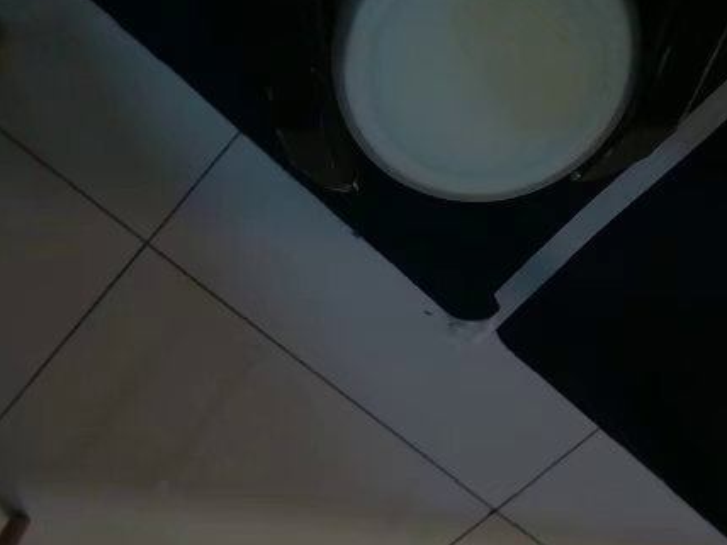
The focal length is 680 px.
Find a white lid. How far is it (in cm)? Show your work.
Position in the image: (486, 65)
Endpoints: (342, 61), (631, 61)
Apparent size = 631 - 342 = 289 px
Physical size ~ 3.1 cm
Depth = focal length * physical size / apparent size = 680 * 3.1 / 289 = 7.3 cm
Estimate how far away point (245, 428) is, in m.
0.94
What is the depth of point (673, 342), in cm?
86.8
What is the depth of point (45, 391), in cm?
92.3
